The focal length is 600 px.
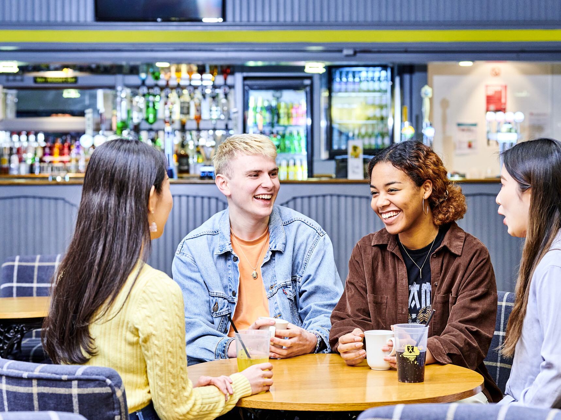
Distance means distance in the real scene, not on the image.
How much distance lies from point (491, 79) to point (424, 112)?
130 cm

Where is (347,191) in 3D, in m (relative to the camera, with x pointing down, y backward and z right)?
(-0.16, -5.06, 0.57)

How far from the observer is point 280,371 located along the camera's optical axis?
165 centimetres

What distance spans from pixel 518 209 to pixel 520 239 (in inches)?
143

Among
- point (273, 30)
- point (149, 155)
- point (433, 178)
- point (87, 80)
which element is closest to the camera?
point (149, 155)

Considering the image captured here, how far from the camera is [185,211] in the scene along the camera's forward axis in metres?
5.04

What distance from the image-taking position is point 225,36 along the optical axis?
5.87m

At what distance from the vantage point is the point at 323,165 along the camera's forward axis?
746 centimetres

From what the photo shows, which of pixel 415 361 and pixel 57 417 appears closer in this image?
pixel 57 417

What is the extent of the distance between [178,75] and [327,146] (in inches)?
79.0

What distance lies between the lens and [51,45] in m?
5.81

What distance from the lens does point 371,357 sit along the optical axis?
162 cm

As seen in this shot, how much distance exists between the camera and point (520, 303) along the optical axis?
1.64 meters

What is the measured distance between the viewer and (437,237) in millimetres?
1998

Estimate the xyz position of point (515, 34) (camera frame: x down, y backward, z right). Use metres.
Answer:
(-1.73, -5.89, 2.31)

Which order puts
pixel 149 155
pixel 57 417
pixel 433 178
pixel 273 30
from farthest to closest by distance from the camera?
1. pixel 273 30
2. pixel 433 178
3. pixel 149 155
4. pixel 57 417

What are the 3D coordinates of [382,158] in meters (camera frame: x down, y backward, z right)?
(-0.18, -2.06, 0.35)

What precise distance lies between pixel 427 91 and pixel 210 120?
2589mm

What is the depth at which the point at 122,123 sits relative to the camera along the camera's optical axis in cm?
717

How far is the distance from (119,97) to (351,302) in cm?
575

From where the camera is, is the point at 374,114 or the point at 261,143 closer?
the point at 261,143

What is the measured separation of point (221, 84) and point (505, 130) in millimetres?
3533

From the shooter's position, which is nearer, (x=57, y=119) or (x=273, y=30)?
(x=273, y=30)
